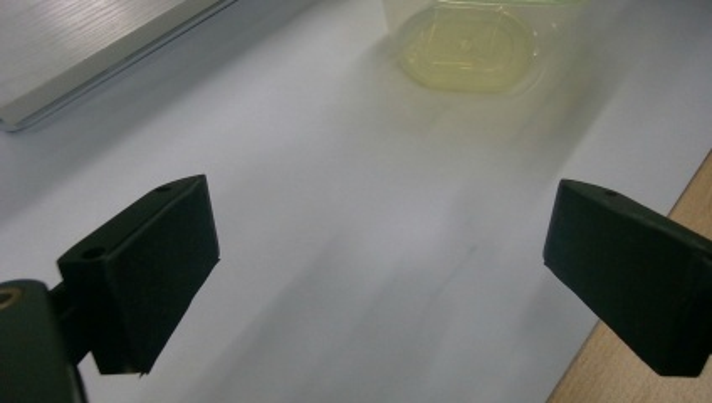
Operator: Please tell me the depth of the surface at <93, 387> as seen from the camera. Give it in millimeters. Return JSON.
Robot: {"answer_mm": 114}
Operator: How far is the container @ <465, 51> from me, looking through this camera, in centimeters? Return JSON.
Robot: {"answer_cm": 18.7}
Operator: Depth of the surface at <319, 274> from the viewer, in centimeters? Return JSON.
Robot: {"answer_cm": 13.4}
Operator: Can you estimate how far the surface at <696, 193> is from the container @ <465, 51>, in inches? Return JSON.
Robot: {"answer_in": 4.6}
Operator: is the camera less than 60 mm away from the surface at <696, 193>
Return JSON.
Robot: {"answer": false}
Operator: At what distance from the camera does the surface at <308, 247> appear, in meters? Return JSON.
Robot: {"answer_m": 0.139}
